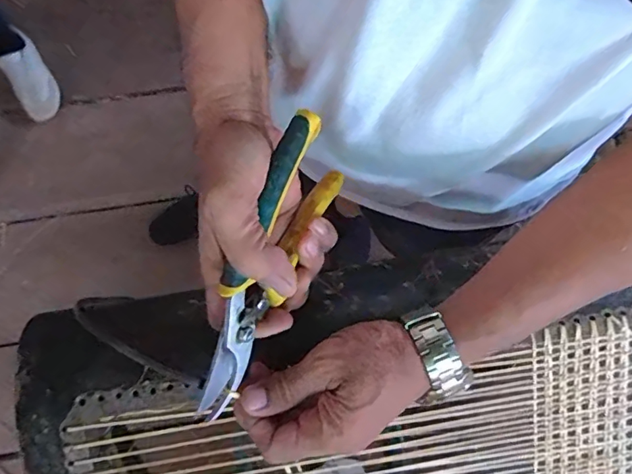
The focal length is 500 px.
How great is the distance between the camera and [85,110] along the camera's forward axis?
1315mm

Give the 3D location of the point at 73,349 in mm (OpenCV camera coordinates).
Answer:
(-188, 87, 386)

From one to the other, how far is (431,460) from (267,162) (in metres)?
0.283

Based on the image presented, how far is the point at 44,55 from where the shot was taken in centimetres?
126.4

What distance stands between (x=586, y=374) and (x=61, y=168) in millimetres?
1285

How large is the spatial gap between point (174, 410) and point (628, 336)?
356 mm

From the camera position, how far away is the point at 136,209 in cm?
129.9

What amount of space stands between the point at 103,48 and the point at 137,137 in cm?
25.1

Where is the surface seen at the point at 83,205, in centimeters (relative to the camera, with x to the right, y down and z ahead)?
(-59.9, -8.1, 128.8)

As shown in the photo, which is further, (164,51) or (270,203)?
(164,51)

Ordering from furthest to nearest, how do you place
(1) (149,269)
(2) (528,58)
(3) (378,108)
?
(1) (149,269)
(3) (378,108)
(2) (528,58)

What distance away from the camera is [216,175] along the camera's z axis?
27.1 centimetres

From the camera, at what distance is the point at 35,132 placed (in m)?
1.303

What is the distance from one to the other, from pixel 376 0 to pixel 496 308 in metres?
0.193

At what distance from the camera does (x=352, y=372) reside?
31.0cm

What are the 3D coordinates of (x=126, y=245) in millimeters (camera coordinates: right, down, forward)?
(-484, 23, 1275)

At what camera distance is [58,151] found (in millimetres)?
1296

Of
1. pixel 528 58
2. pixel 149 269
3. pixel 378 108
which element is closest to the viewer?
pixel 528 58

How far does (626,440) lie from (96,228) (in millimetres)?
1207

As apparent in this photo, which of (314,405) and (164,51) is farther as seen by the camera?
(164,51)

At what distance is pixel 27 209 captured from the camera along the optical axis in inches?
50.01

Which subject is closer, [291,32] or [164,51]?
[291,32]

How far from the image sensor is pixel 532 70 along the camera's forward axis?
0.269 meters
